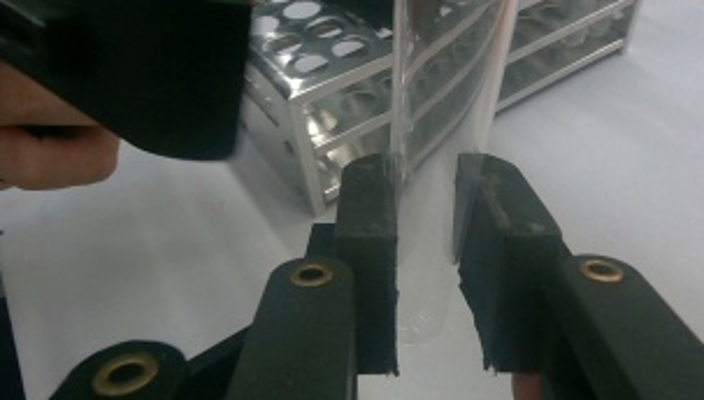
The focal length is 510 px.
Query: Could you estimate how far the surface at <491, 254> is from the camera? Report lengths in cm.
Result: 8.0 centimeters
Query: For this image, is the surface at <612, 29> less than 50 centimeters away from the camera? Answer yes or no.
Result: Yes
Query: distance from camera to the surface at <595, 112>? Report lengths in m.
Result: 0.291 meters
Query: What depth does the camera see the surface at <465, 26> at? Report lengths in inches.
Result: 2.6 inches
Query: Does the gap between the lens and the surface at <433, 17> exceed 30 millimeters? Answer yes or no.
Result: Yes
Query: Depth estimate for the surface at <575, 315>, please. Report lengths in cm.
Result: 6.6 centimeters
